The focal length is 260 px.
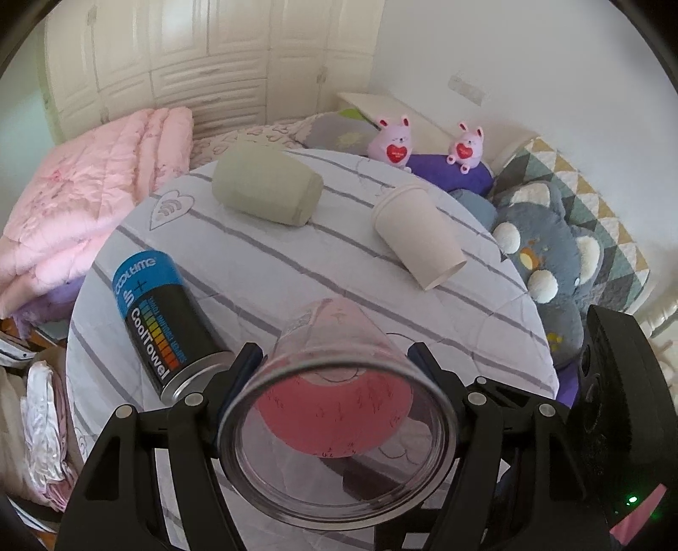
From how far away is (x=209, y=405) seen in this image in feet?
0.24

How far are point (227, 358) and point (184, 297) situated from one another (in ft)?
0.17

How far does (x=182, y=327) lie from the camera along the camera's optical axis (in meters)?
0.14

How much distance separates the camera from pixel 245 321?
206mm

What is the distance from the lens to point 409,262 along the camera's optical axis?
0.24 metres

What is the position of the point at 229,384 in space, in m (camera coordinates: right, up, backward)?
(-0.038, -0.039, -0.085)

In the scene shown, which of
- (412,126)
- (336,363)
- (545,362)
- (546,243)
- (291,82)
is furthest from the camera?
(291,82)

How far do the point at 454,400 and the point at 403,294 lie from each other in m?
0.17

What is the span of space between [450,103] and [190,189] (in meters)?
1.36

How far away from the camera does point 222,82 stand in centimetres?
121.5

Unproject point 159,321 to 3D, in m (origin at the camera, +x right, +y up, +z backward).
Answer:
(-0.109, -0.027, -0.136)

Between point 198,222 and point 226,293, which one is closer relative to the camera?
point 226,293

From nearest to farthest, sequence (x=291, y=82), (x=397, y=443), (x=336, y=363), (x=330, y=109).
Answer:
(x=336, y=363), (x=397, y=443), (x=291, y=82), (x=330, y=109)

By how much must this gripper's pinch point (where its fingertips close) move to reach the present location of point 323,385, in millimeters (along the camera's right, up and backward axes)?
(-4, -11, 24)

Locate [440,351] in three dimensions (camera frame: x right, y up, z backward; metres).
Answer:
(0.096, -0.065, -0.214)

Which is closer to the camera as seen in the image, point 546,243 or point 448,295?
point 448,295

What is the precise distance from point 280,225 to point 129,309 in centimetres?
17.6

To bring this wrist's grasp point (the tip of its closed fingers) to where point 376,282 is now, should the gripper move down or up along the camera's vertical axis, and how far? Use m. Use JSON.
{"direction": "up", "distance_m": 0.031}

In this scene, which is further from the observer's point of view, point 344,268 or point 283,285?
point 344,268

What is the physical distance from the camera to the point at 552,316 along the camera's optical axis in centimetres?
50.0

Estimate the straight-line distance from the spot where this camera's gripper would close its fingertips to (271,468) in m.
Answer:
0.11

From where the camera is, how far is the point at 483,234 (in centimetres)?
31.9

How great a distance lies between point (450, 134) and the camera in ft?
3.70

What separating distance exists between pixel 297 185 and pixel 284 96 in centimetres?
175.0

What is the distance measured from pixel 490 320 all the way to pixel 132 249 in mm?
396

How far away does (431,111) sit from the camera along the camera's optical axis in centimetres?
118.3

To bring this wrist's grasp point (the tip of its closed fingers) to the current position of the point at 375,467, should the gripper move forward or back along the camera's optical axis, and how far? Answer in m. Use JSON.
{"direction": "forward", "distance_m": 0.022}
